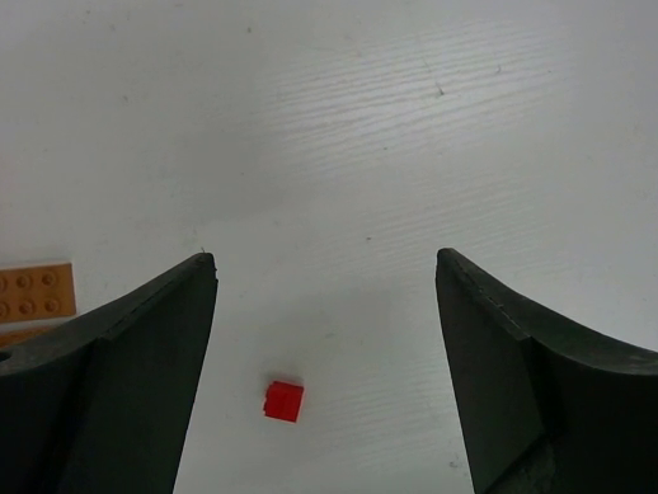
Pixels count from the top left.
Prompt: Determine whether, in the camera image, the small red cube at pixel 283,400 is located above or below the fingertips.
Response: In the camera image, the small red cube at pixel 283,400 is below the fingertips.

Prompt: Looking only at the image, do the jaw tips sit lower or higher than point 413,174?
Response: In the image, the jaw tips appear lower than point 413,174.

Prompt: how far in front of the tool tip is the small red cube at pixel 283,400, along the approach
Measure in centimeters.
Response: It's 1.7 centimeters.

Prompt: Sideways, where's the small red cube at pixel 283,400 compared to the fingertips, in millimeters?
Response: 30 millimeters to the left to line up with the small red cube at pixel 283,400.

